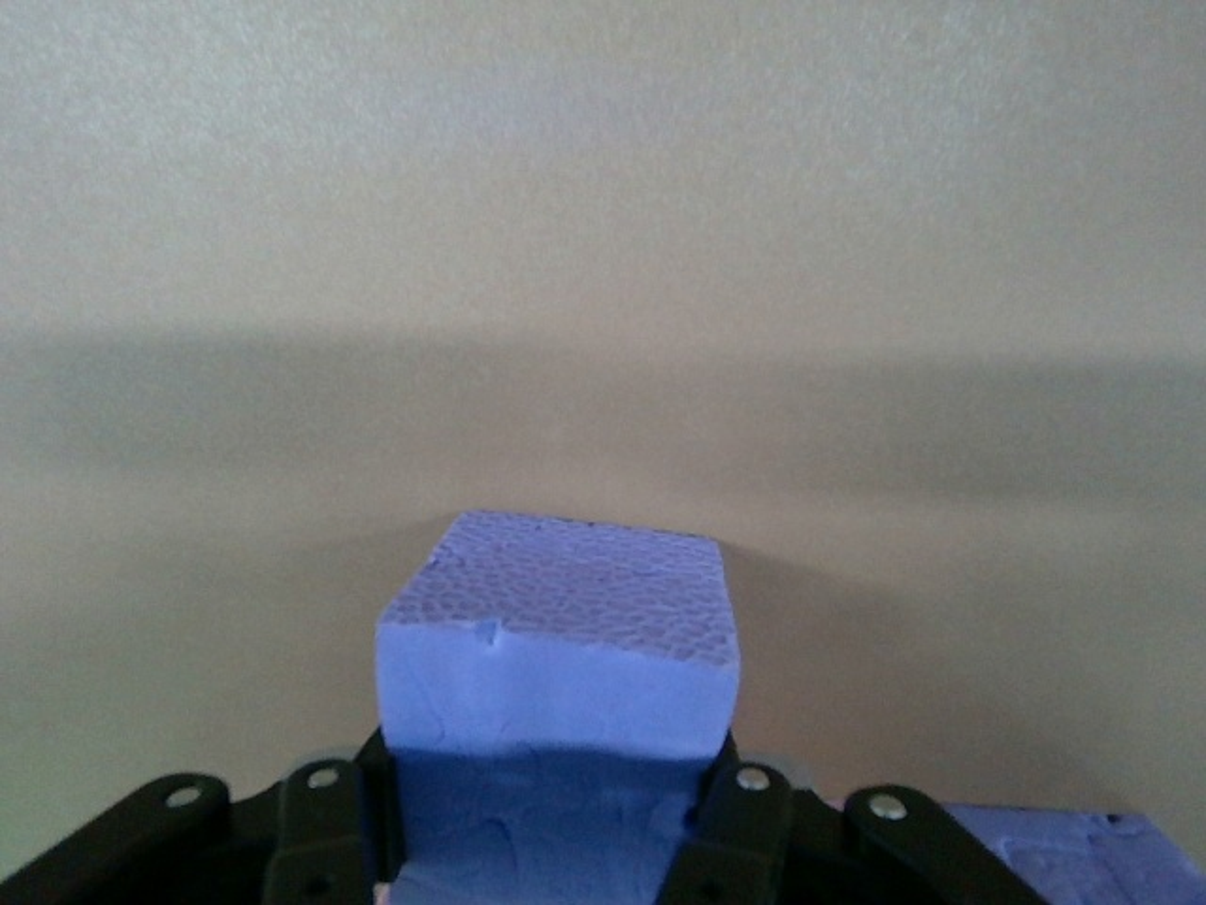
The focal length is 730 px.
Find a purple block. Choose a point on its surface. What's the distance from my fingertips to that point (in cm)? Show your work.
Where the fingertips would meet: at (563, 736), depth ≈ 16.4 cm
Purple block: at (558, 655), depth ≈ 11.4 cm
Forward = object depth − fingertip depth = 11.4 − 16.4 = -5.0 cm
Right of the fingertips ≈ 0.2 cm
Down from the fingertips ≈ -3.2 cm
Straight-line distance = √(forward² + right² + down²) = √((-5.0)² + 0.2² + (-3.2)²) = 5.9 cm
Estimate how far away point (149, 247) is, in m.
0.155
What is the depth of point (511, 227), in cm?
15.0
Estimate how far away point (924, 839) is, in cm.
10.0
